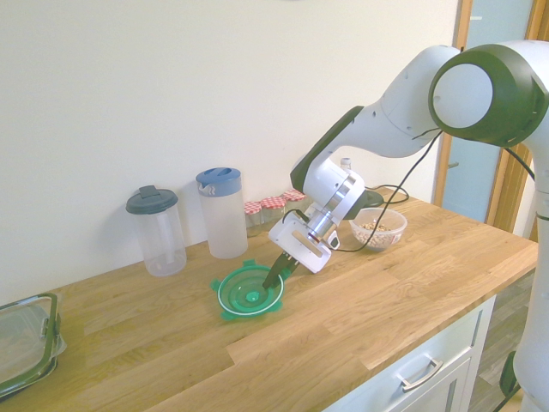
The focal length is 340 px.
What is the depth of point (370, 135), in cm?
57.8
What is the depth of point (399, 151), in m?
0.566
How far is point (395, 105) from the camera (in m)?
0.524
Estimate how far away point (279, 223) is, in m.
0.797
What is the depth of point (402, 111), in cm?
51.6
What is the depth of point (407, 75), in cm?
50.3
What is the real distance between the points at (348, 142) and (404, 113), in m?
0.126
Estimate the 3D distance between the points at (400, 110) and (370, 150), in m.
0.098
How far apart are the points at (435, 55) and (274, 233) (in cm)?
47.0
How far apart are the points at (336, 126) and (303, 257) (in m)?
0.346
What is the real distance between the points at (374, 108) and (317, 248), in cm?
40.2
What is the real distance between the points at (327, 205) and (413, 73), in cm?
33.1
